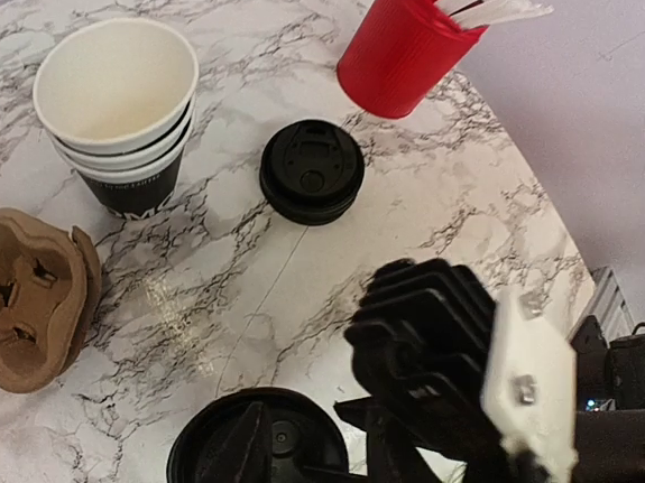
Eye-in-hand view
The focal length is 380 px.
To close the sideways distance to the red cup, should the arm shift right or left as seen by the wrist camera? Format: JSON
=> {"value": "right"}
If this photo were mirrored horizontally, on which side of the gripper would the red cup appear, left or right? Format: JSON
=> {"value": "left"}
